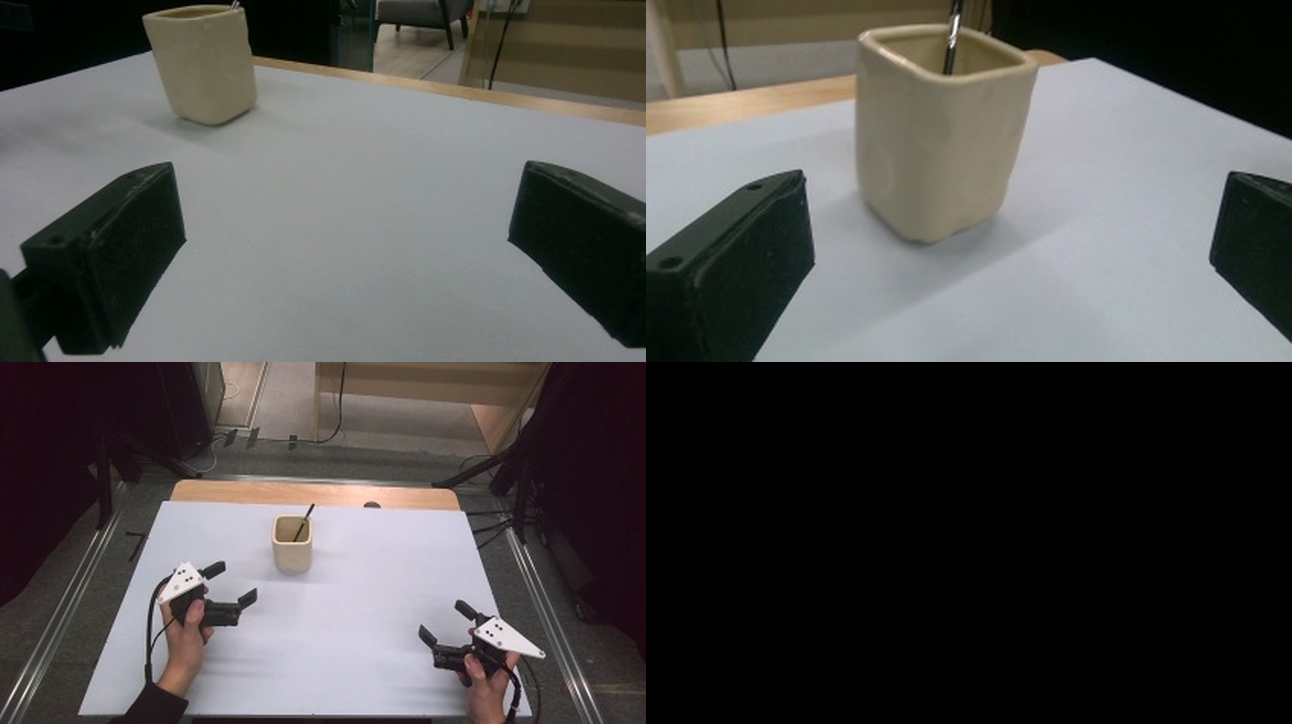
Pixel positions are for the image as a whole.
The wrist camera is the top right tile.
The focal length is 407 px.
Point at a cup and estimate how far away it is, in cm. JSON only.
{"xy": [938, 129], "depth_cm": 19.6}
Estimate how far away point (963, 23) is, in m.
1.843
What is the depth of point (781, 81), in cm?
191.4
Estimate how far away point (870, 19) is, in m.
1.582
